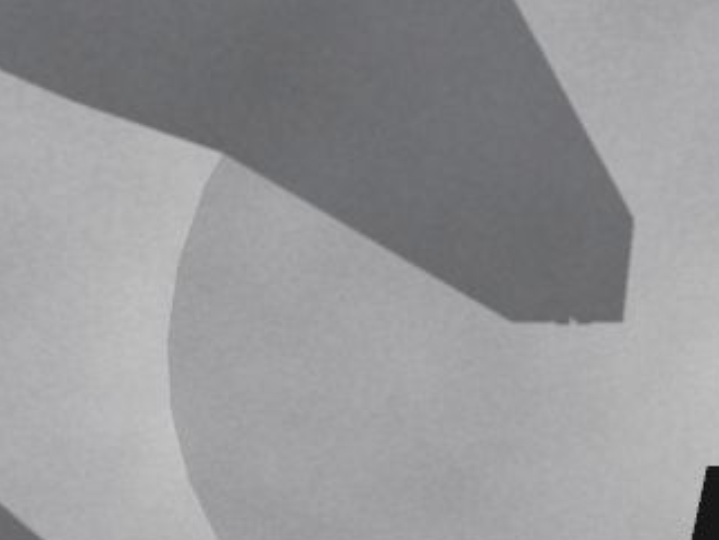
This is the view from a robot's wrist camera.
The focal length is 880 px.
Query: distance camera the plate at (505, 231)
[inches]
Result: 3.8 in.
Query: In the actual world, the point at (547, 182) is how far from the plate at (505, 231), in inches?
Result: 0.3 in.
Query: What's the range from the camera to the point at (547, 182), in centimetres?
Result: 9.4 cm.
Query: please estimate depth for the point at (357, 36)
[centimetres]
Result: 8.9 cm.
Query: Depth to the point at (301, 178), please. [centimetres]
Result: 9.4 cm.
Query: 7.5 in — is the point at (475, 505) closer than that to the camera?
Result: Yes.
